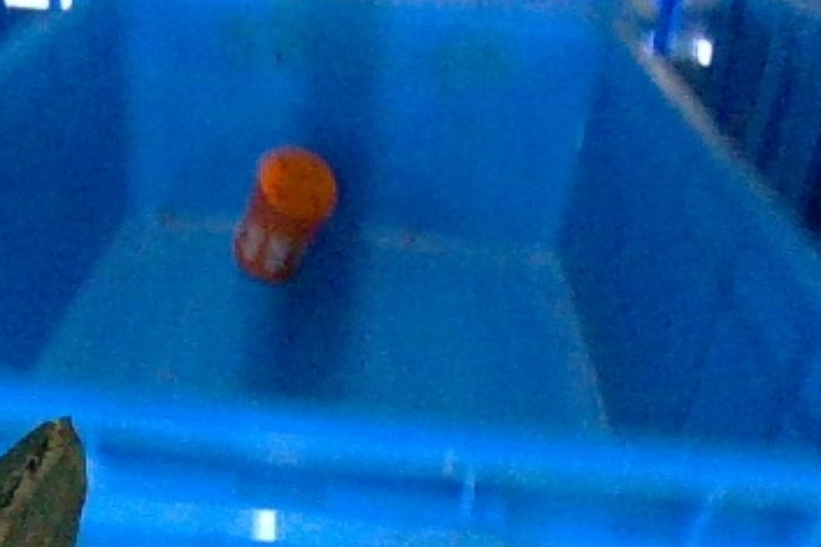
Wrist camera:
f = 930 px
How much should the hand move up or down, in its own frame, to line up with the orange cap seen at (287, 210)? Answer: 158 mm down
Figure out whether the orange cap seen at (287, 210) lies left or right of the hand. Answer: left
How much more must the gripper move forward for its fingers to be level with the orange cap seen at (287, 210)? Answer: 408 mm
